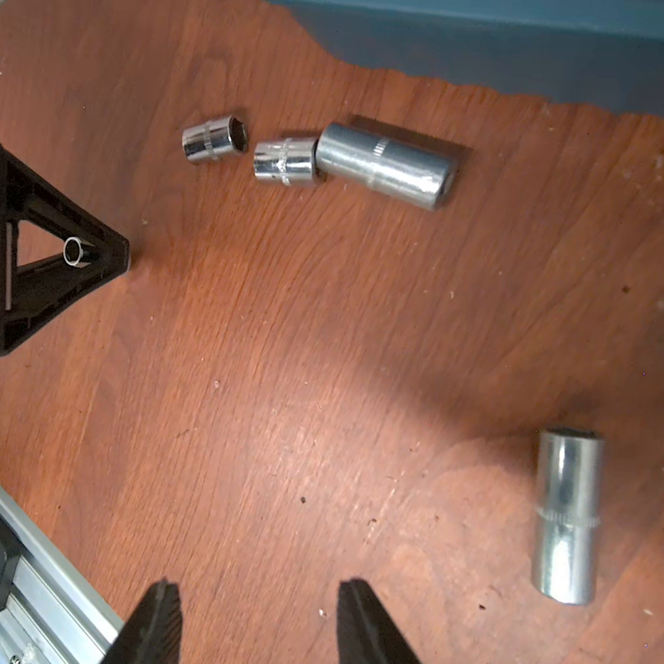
Input: Is the short socket located at x=219, y=138 to the gripper's left or to its right?
Output: Left, I think.
Input: How far is the short socket located at x=219, y=138 from me, looking through this camera?
Output: The short socket located at x=219, y=138 sits about 0.183 metres away.
Input: The short socket located at x=219, y=138: how far above or below the gripper axis, as the wrist camera sees it?
Output: A correction of 0.084 metres up.
